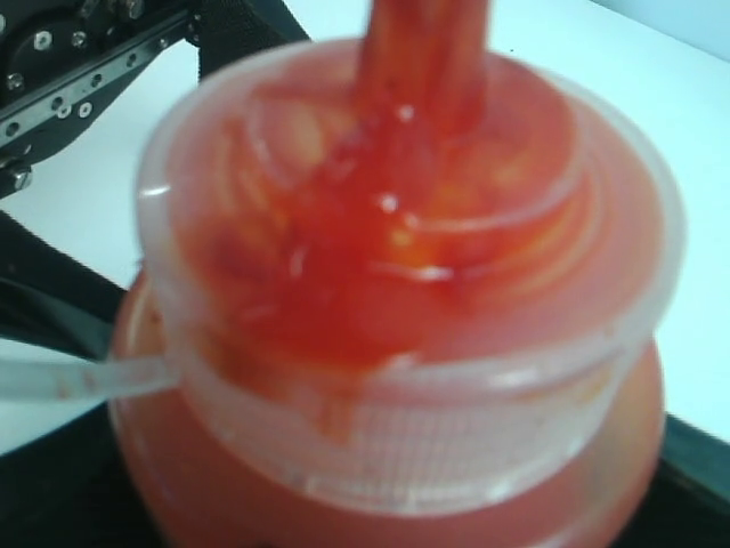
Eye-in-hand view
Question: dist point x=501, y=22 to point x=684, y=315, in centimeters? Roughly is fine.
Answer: Straight line: 31 cm.

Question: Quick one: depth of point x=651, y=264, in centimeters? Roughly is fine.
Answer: Close to 28 cm.

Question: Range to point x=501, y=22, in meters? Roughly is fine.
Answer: Somewhere near 0.48 m.

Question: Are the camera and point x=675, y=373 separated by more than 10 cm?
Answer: yes

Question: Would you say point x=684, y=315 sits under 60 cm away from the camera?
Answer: yes

